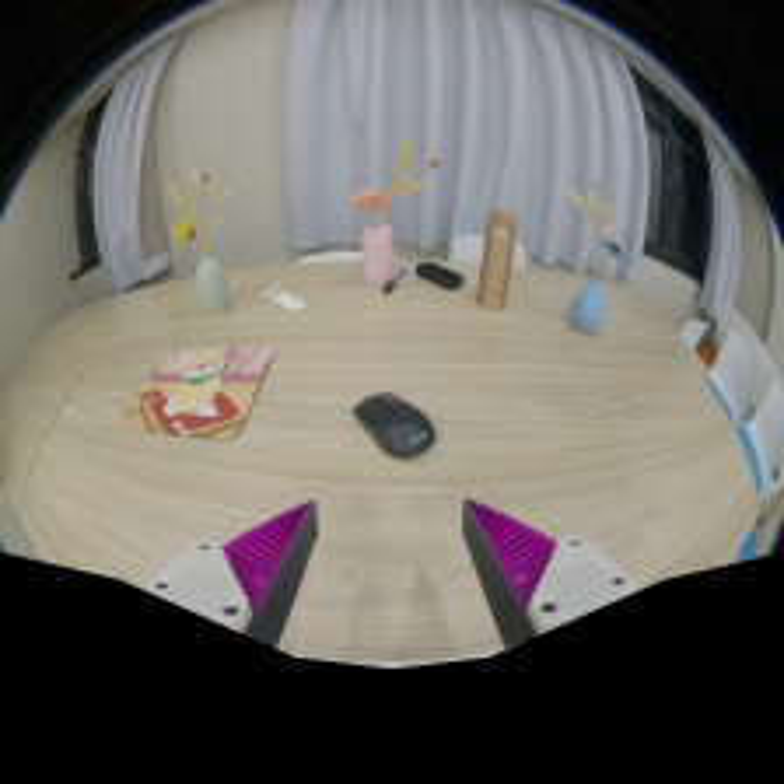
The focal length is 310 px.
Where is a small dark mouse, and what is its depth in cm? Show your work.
Location: (393, 421)
Edges: (378, 440), (410, 408)
Span in pixels = √((410 − 378)² + (440 − 408)²) = 45 px
Actual span ≈ 5.1 cm
Depth = focal length × actual span / span in pixels = 310 × 5.1 / 45 = 35.1 cm
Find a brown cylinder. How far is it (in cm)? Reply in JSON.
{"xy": [502, 225], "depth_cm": 49.7}
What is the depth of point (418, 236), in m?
1.114
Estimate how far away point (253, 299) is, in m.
0.649
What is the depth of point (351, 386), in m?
0.424
